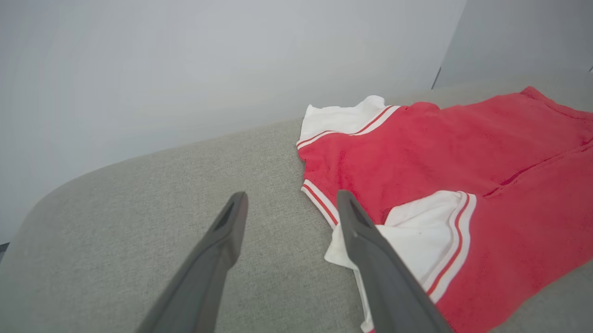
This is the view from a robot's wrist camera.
[request] How far off is the spot at pixel x=332, y=20 from whoever took this picture? Use a full sentence.
[reply] The range from the camera to the spot at pixel x=332, y=20 is 440 mm.
[request] Depth estimate for the spot at pixel x=544, y=129, please. Use a full sentence.
[reply] Along the camera's viewing axis, the spot at pixel x=544, y=129 is 303 mm out.
[request] How much distance separates the camera from the spot at pixel x=349, y=279? Use a full sentence.
[reply] The spot at pixel x=349, y=279 is at a depth of 191 mm.
[request] Depth-wise, which is further back, the spot at pixel x=550, y=97 or the spot at pixel x=147, y=124? Use a full sentence.
[reply] Comparing the spot at pixel x=550, y=97 with the spot at pixel x=147, y=124, the object at greater depth is the spot at pixel x=147, y=124.
[request] So how far is the spot at pixel x=226, y=41 from the spot at pixel x=345, y=86? Use a full sentence.
[reply] The distance of the spot at pixel x=226, y=41 from the spot at pixel x=345, y=86 is about 293 mm.
[request] Tell me how far into the scene the spot at pixel x=226, y=41 sits, measured from the camera. Use a full sentence.
[reply] The camera is separated from the spot at pixel x=226, y=41 by 427 mm.
[request] I want to know how far the spot at pixel x=544, y=129 is from the spot at pixel x=147, y=124. Use a full sentence.
[reply] Going straight from the spot at pixel x=544, y=129 to the spot at pixel x=147, y=124 covers 731 mm.
[request] Give the depth of the spot at pixel x=345, y=86 relative to the camera. Use a full sentence.
[reply] The spot at pixel x=345, y=86 lies at roughly 558 mm from the camera.
